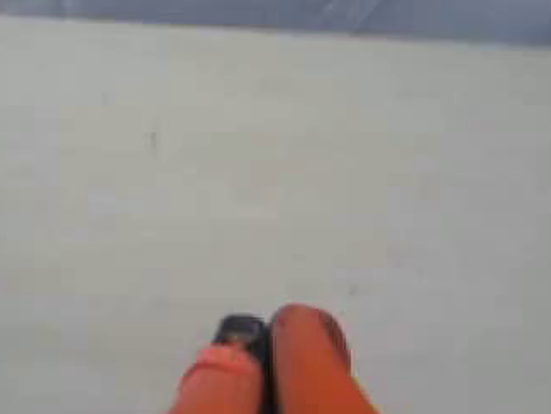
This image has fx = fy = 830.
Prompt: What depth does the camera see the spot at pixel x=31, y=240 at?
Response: ~0.444 meters

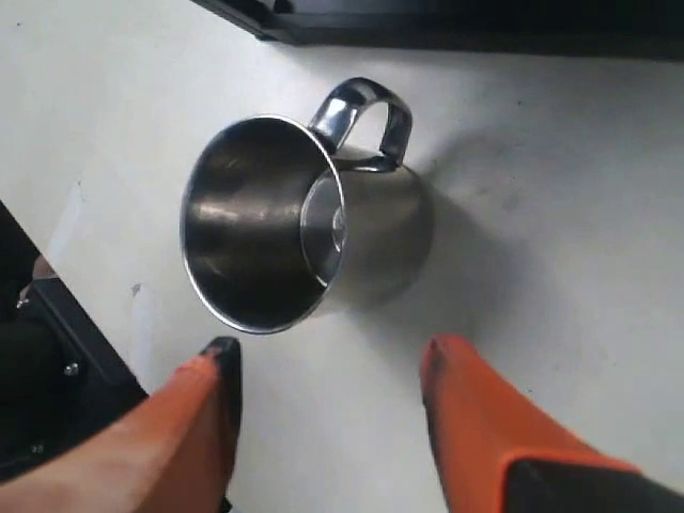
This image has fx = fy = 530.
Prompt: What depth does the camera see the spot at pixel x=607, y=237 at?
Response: ~0.205 meters

